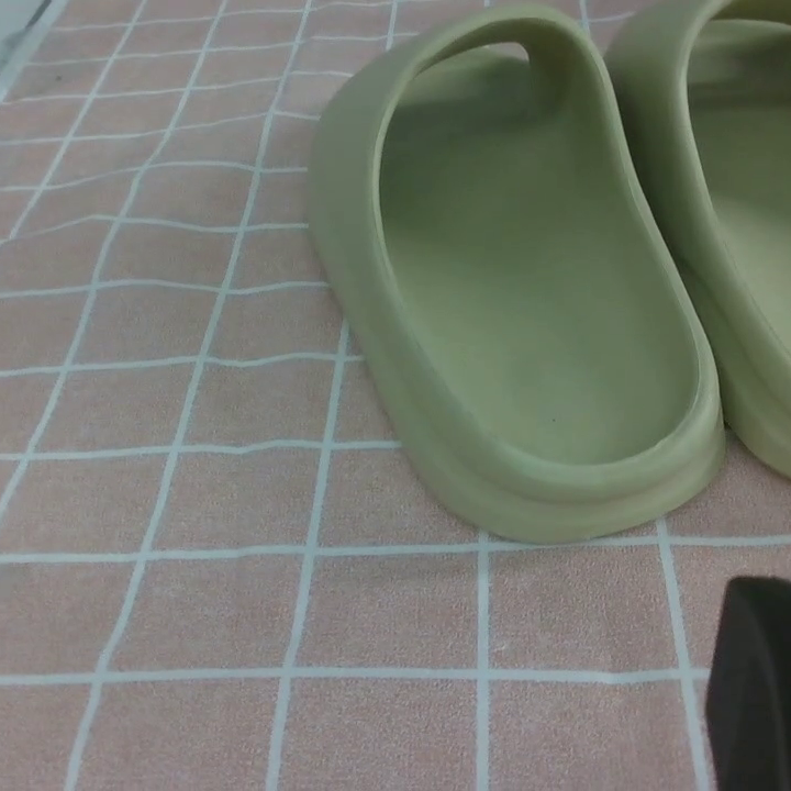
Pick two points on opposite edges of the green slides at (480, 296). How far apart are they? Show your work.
Physical size: about 9.6 cm
Edge pixels: (358, 341), (658, 231)
Size in the image = sqrt((658 - 358)^2 + (341 - 231)^2) = 320 px
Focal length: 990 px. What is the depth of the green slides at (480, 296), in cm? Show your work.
Depth = focal length * physical size / size in the image = 990 * 9.6 / 320 = 29.7 cm
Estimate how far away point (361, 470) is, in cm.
29.4
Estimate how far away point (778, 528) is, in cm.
26.3
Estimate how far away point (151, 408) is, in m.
0.32
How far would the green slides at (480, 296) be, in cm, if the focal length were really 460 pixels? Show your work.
Depth = focal length * physical size / size in the image = 460 * 9.6 / 320 = 13.8 cm
